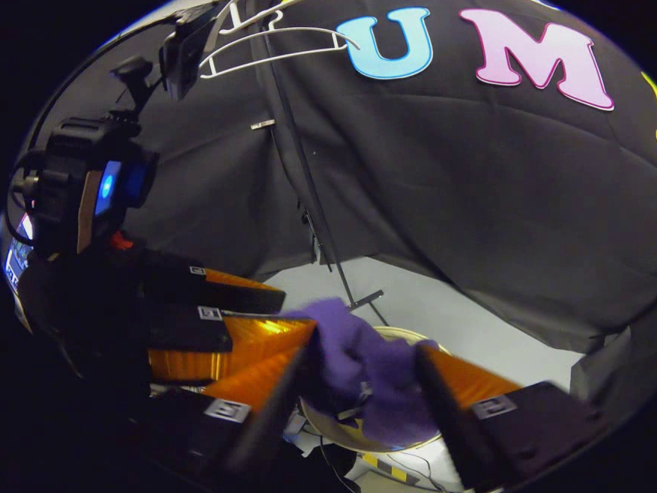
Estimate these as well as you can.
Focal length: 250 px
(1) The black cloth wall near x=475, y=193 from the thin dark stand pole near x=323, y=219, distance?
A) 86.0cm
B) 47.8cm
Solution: B) 47.8cm
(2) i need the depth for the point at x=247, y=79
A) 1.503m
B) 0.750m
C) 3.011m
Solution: B) 0.750m
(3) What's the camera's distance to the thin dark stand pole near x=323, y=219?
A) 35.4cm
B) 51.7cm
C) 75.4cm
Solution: C) 75.4cm
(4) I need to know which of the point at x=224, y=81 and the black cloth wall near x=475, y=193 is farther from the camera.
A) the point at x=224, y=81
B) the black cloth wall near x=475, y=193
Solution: A) the point at x=224, y=81
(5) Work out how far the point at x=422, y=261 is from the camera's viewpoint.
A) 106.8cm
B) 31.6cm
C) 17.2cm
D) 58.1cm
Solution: A) 106.8cm
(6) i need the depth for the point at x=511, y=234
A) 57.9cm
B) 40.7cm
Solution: A) 57.9cm
